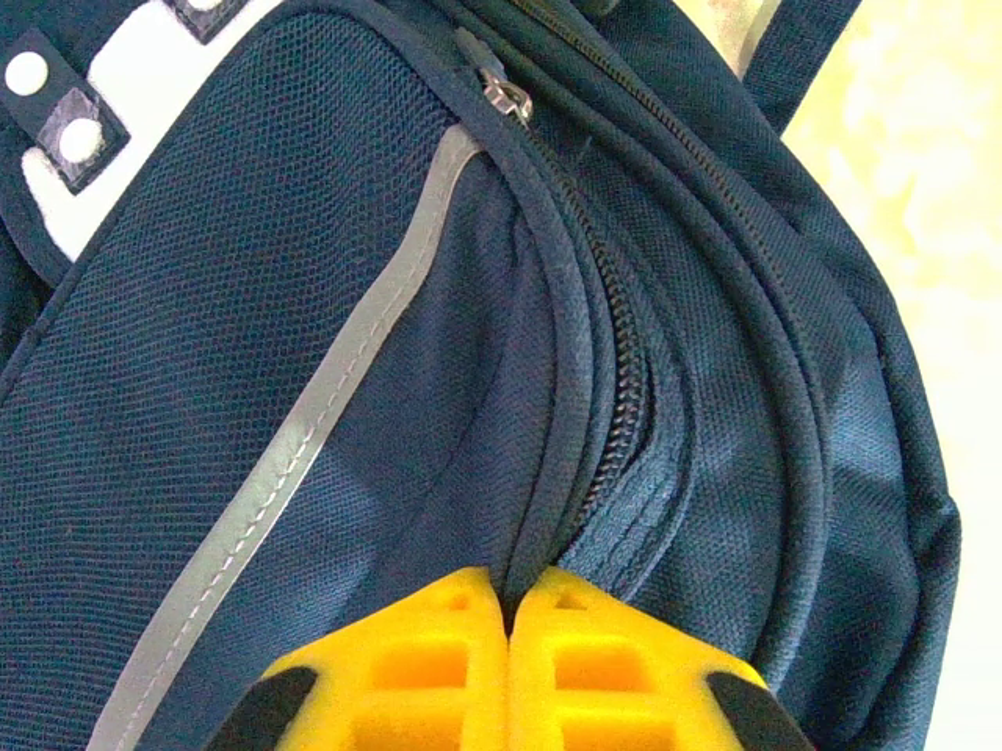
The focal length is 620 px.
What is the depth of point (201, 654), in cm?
14.0
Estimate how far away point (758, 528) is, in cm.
10.9
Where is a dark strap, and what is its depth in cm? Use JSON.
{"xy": [805, 27], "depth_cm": 21.9}
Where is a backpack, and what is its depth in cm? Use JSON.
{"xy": [467, 282], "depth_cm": 11.7}
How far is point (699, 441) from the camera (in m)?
0.103
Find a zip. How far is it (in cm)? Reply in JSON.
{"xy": [509, 100], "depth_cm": 12.0}
